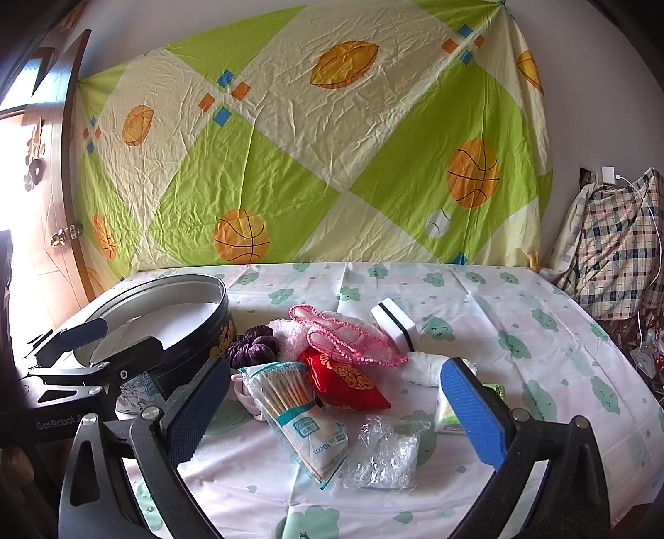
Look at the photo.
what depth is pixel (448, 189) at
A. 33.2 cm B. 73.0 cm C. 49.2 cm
C. 49.2 cm
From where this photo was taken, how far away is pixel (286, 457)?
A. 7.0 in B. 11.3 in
A. 7.0 in
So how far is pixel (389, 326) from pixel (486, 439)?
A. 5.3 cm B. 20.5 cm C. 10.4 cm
B. 20.5 cm
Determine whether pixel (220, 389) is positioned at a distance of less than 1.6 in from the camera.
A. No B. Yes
A. No
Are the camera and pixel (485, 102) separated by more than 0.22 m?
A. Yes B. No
A. Yes
